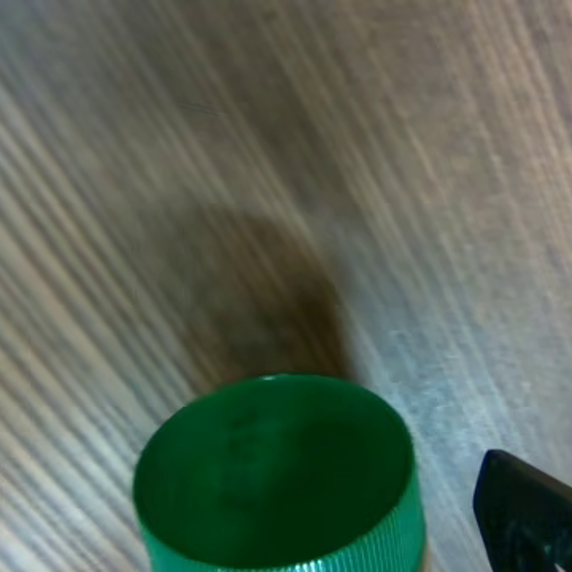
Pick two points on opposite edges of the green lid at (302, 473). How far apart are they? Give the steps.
True span ≈ 6.4 cm
Opposite edges: (135, 473), (415, 473)
Apparent span = 415 - 135 = 280 px
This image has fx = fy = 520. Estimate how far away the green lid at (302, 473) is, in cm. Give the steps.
Depth = focal length × true span / apparent span = 520 × 6.4 / 280 = 11.9 cm
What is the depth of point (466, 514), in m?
0.167
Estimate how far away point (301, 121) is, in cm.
12.5
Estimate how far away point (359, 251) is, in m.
0.136
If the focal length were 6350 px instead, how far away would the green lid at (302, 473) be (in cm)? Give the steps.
Depth = focal length × true span / apparent span = 6350 × 6.4 / 280 = 145.1 cm
